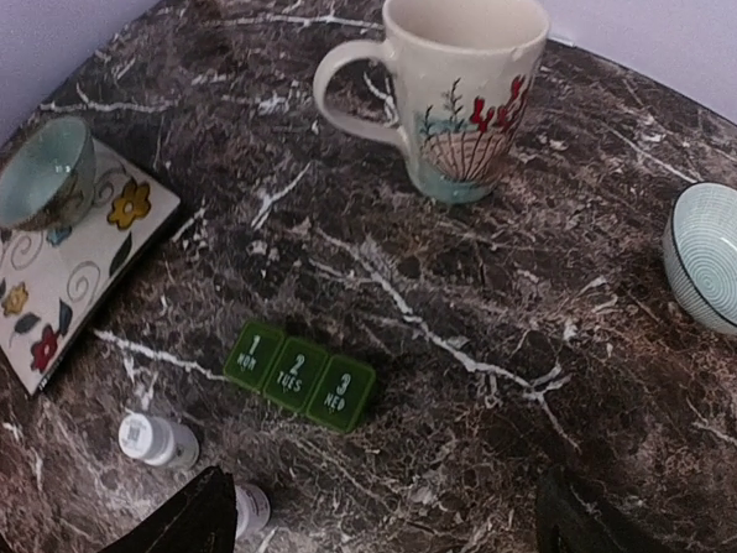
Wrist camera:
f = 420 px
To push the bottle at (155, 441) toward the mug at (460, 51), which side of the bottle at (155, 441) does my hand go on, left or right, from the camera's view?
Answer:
left
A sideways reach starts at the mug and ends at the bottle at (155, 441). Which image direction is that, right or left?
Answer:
left
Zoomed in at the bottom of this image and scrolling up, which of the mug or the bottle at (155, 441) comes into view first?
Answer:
the bottle
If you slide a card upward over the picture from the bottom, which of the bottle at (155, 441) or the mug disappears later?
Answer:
the mug
